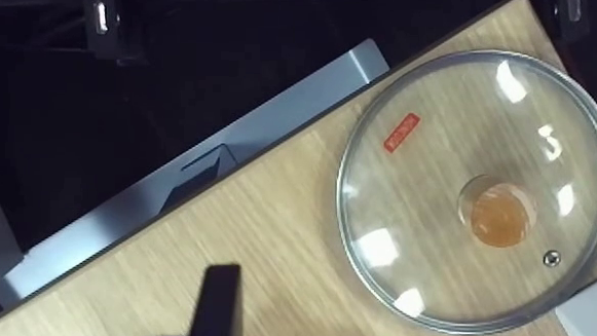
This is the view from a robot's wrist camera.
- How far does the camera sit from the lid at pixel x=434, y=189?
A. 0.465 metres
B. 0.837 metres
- A.
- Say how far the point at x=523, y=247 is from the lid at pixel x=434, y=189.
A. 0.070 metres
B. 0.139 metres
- A.
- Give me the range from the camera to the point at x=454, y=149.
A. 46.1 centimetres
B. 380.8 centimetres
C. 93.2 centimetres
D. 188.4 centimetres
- A.
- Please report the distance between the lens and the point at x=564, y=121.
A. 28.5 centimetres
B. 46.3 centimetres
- B.
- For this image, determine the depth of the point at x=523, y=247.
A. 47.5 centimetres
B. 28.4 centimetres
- A.
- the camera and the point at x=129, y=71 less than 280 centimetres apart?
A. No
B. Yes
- B.
